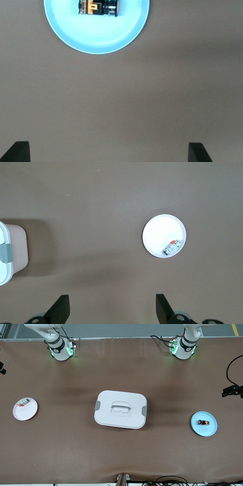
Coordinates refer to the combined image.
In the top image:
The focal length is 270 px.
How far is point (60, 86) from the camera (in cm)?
53.3
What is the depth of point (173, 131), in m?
0.56
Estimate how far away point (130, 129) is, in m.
0.56
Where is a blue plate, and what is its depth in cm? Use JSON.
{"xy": [68, 25], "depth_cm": 49.5}
